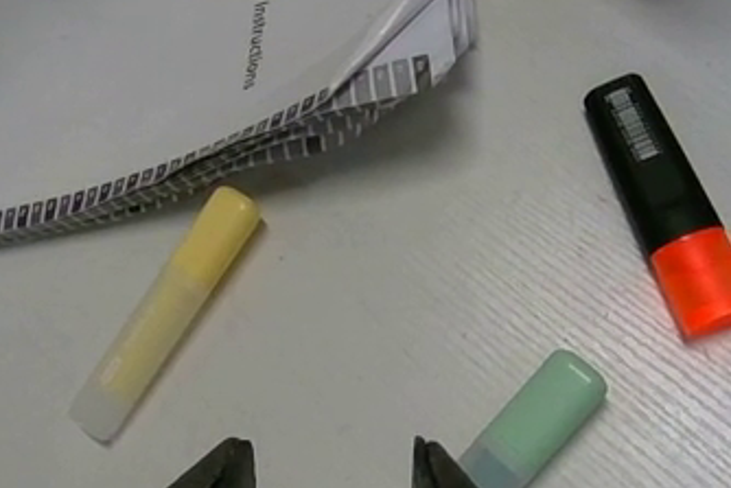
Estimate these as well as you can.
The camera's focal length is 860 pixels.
Left/right offset of the mint highlighter at (565, 390) with respect to the end effector? Use centimeters. Roughly is fine. Reply in plain English. -> I need to move sideways to line up with the mint highlighter at (565, 390), and the move is 7 cm right.
How far ahead along the tool axis is the mint highlighter at (565, 390) from the TCP? Use centimeters. Roughly is fine. Reply in plain English. -> The axial distance from the jaws to the mint highlighter at (565, 390) is 10 cm.
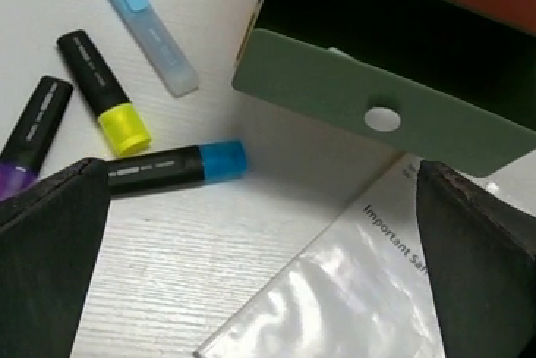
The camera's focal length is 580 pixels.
Left/right offset of the blue highlighter at (172, 66) with respect to the end effector? Use centimeters. Roughly is fine. Reply in plain English. -> I need to move sideways to line up with the blue highlighter at (172, 66), and the move is 8 cm left.
How far ahead along the tool axis is the yellow-capped highlighter at (123, 128) from the TCP? Use centimeters. Roughly is fine. Reply in plain English. -> The axial distance from the jaws to the yellow-capped highlighter at (123, 128) is 16 cm.
